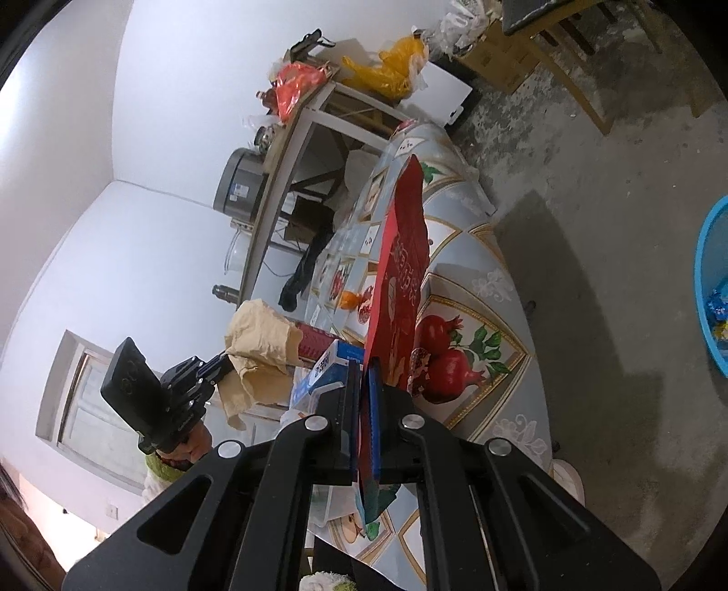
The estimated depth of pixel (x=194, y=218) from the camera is 7.3 feet.
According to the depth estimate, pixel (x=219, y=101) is 5.1 feet from the camera.
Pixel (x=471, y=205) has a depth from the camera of 1.1 feet.
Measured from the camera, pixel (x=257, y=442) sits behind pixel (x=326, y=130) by 1.0 feet.
